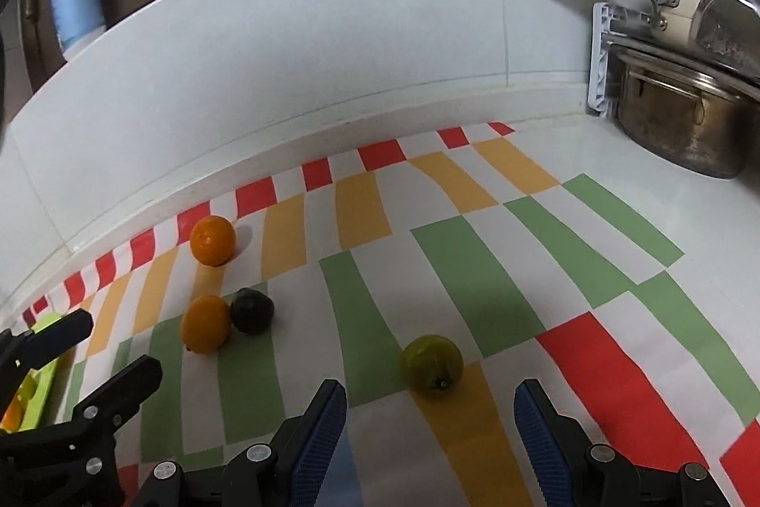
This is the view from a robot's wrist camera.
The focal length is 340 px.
Question: Which side edge of the frame is the dark round fruit at <250, 308> farthest from: left or right?
Answer: right

Question: Which of the green fruit at <432, 363> or the dark round fruit at <250, 308> could be slid right, as the camera sees it, without getting any closer to the other?
Answer: the green fruit

